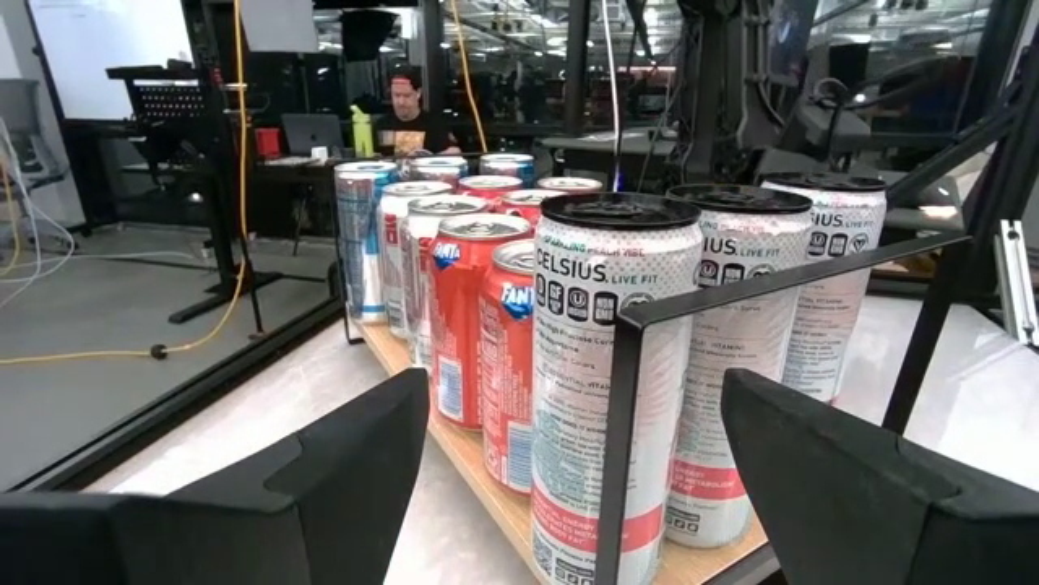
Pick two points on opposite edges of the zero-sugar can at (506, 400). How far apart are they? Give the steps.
True span ≈ 12.2 cm
Edge pixels: (506, 244), (506, 486)
Span in the image = 486 − 244 = 242 px
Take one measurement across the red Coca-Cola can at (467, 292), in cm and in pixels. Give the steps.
True span ≈ 12.1 cm
Edge pixels: (438, 407), (487, 215)
Span in the image = √((487 − 438)² + (407 − 215)²) = 198 px
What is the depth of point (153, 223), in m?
3.525
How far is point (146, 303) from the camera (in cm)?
273.4
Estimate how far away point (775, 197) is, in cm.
20.3
